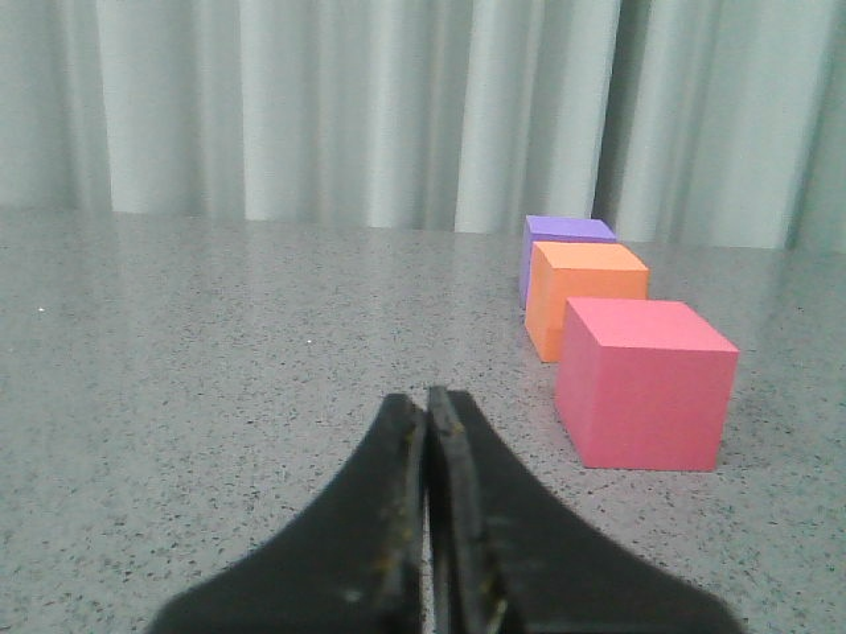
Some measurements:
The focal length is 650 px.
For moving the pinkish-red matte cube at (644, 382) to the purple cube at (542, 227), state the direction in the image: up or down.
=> up
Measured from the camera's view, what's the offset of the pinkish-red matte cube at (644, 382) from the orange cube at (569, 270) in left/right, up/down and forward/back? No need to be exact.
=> 1 cm right, then 5 cm down, then 10 cm back
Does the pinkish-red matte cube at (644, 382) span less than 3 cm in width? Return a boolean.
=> false
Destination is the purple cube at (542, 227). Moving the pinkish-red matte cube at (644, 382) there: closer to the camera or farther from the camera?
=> farther
